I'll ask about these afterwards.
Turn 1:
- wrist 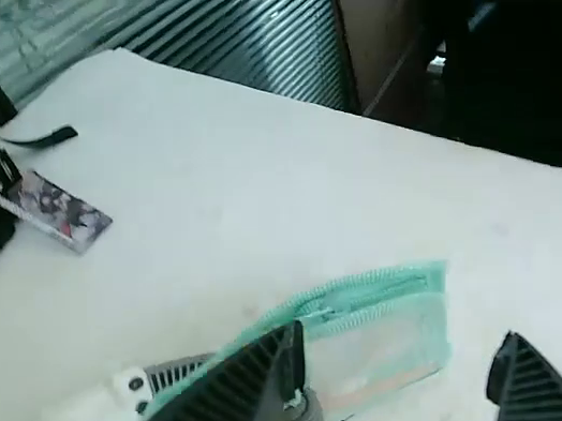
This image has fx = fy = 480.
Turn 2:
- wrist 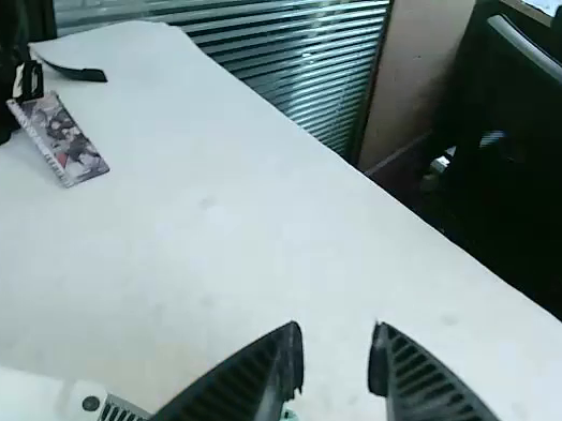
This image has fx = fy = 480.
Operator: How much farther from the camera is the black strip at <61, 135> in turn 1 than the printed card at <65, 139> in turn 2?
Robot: 11.2 centimetres
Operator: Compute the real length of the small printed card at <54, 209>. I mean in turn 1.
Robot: 9.6 centimetres
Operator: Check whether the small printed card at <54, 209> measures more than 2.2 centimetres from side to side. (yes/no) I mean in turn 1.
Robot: yes
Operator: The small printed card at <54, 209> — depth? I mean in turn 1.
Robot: 49.7 centimetres
